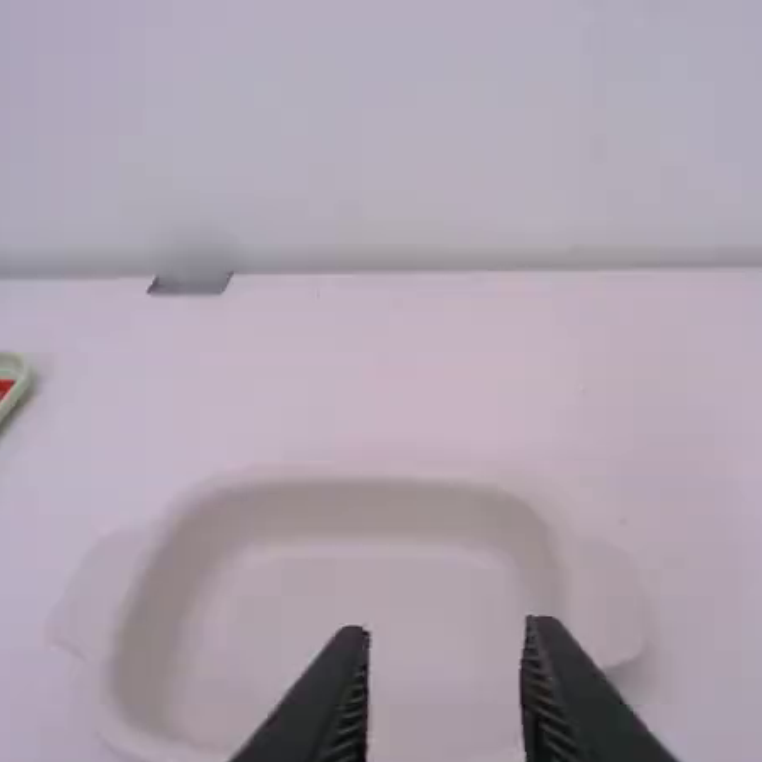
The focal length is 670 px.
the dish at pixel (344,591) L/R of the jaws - left
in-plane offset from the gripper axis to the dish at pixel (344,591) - 0.050 m to the left, 0.144 m down
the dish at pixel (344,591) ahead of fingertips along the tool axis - 0.180 m
